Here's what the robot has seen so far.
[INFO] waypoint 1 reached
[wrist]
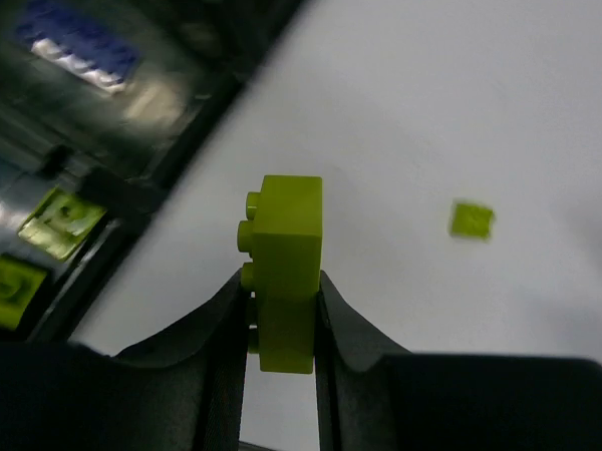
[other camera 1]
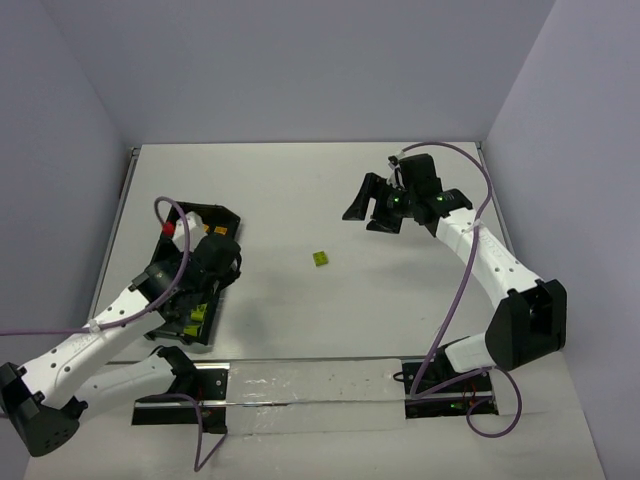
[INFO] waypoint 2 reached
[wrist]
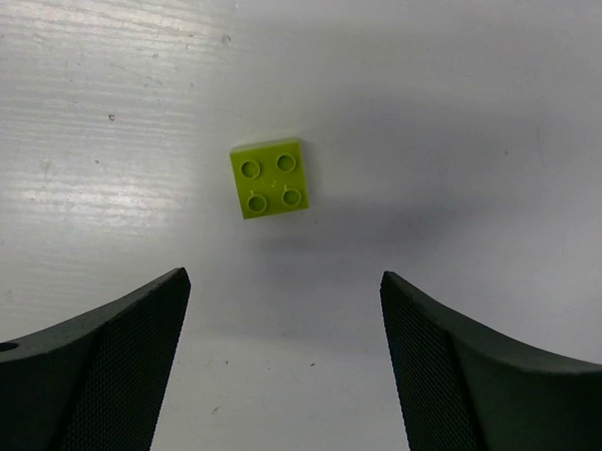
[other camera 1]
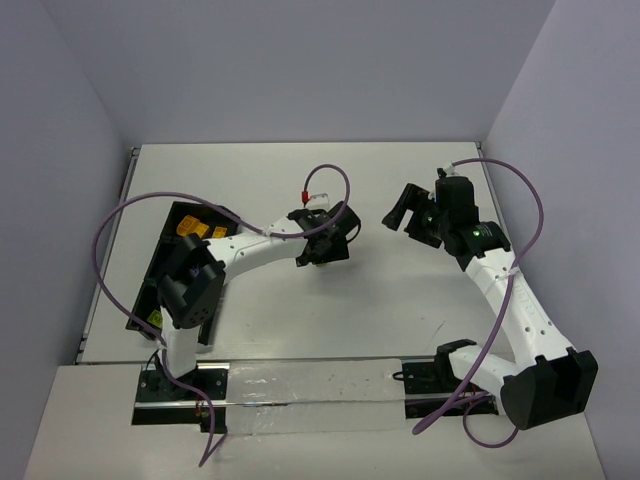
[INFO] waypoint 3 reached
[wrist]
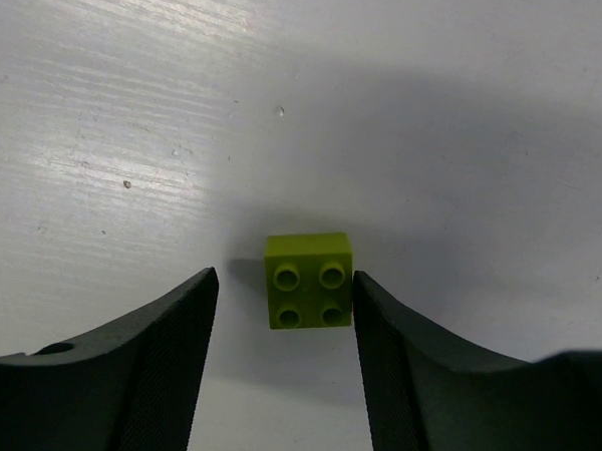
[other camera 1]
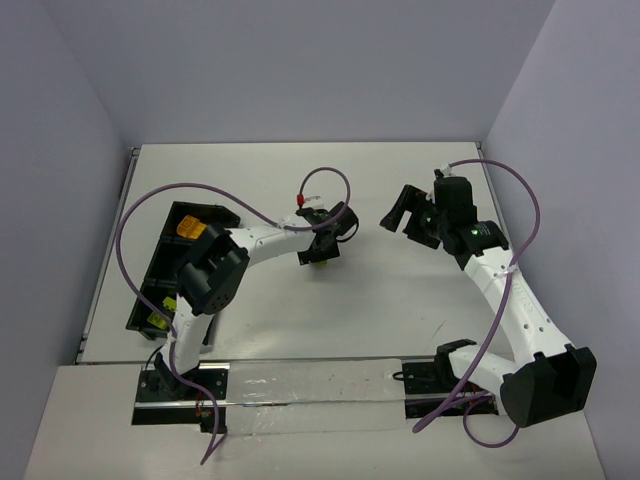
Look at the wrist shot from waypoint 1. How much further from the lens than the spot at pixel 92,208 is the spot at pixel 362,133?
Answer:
0.08 meters.
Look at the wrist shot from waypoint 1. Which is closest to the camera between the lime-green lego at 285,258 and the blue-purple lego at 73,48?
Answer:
The lime-green lego.
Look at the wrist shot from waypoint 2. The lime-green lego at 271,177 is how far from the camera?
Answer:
0.18 meters.
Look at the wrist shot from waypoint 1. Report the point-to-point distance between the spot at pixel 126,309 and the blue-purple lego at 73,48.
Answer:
0.17 meters.
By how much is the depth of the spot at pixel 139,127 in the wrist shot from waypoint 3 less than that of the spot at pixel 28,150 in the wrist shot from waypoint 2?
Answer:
0.04 meters.
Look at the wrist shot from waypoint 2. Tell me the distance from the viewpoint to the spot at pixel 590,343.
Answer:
0.25 meters.
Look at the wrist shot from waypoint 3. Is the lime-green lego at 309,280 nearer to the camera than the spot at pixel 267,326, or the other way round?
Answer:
The lime-green lego at 309,280.
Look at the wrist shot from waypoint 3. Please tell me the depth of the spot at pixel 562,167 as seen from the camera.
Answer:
0.15 meters.
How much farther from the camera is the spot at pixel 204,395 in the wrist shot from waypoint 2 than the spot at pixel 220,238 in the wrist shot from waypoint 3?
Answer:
0.08 meters.
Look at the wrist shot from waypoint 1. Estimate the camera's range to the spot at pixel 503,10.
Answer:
0.36 meters.
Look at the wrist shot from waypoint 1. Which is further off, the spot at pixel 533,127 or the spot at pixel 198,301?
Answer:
The spot at pixel 533,127.
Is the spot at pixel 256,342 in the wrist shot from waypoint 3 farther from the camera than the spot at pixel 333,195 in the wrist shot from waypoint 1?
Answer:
No.
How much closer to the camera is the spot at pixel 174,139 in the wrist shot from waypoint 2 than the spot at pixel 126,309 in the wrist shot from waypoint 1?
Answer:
0.09 meters.
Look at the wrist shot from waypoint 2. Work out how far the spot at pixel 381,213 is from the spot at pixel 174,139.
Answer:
0.11 meters.
